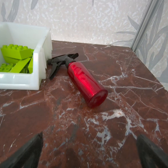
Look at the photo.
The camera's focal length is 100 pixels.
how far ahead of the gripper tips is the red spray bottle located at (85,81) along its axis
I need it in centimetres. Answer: about 11.3 cm
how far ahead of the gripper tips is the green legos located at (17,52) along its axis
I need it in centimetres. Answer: about 16.5 cm
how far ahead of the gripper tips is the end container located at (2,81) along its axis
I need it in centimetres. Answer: about 9.8 cm
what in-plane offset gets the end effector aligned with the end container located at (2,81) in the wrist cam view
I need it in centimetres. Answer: left 15.3 cm, up 1.1 cm
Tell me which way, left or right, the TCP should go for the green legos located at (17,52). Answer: left
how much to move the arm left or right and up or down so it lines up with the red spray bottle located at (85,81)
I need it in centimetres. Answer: left 0.4 cm, up 0.3 cm
